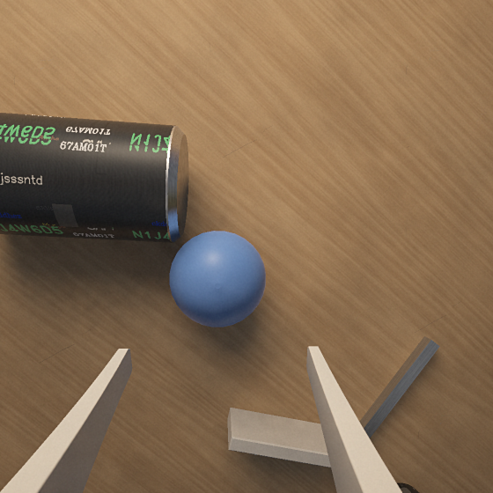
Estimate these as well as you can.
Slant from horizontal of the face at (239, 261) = 36 degrees
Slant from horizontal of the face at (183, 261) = 52 degrees
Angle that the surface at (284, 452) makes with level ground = 2 degrees
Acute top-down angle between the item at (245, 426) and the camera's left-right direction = 13 degrees
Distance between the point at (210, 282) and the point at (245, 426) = 11 centimetres
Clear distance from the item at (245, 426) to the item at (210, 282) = 7 centimetres
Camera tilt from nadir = 5 degrees
